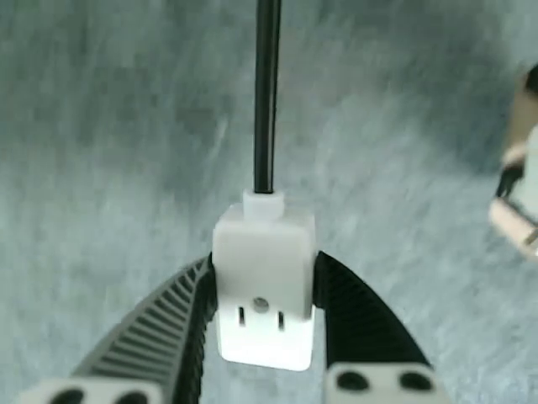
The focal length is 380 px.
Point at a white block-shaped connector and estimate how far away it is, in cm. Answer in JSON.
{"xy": [264, 237], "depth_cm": 10.9}
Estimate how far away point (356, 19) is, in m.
0.17
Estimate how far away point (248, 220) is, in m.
0.11
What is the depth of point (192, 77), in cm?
17.2
